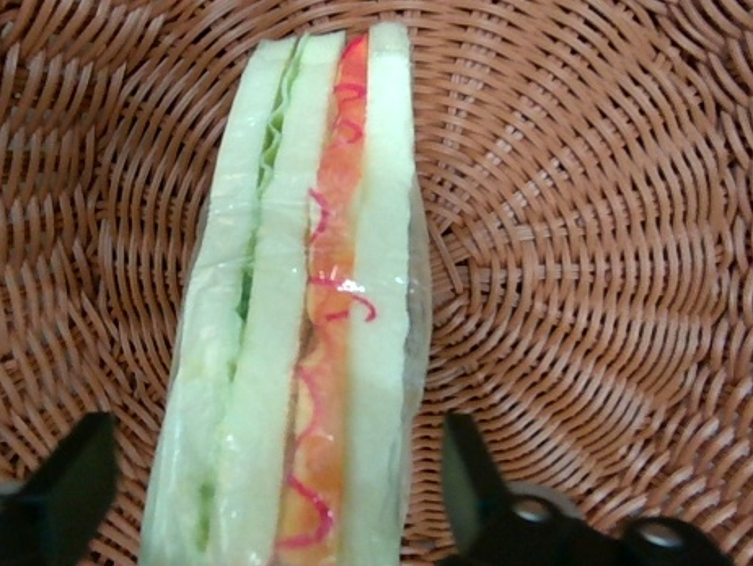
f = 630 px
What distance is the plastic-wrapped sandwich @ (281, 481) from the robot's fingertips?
1.7 inches
